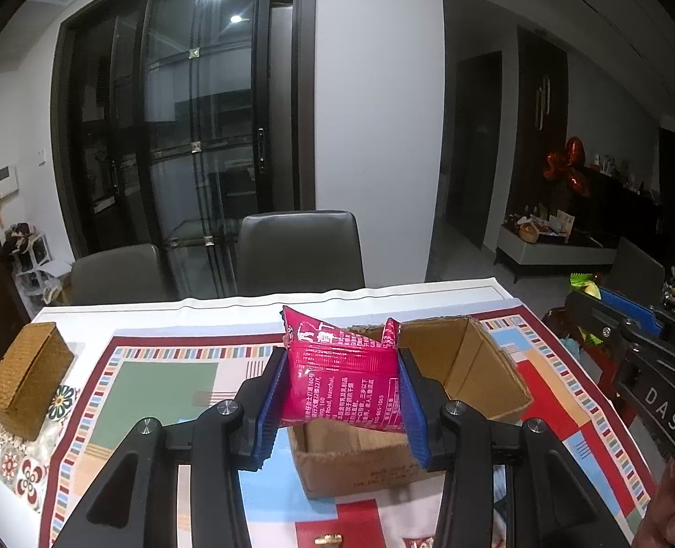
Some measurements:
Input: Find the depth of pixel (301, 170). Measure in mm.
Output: Approximately 1189 mm
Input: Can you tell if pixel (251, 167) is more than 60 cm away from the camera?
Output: Yes
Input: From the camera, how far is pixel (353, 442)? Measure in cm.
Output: Approximately 32 cm
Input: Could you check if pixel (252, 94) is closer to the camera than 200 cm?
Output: Yes
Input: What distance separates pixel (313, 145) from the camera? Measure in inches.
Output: Approximately 45 in
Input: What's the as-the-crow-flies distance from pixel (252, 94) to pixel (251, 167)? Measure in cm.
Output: Approximately 36 cm
